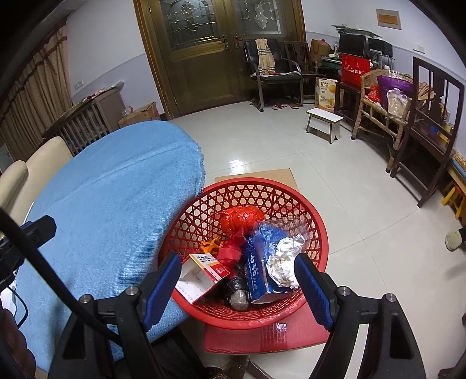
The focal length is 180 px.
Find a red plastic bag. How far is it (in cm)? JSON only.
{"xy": [240, 217], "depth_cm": 31.3}
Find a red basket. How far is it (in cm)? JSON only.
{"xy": [198, 221], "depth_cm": 34.0}
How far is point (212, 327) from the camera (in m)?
0.28
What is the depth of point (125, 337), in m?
0.04
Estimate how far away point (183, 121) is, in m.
2.23
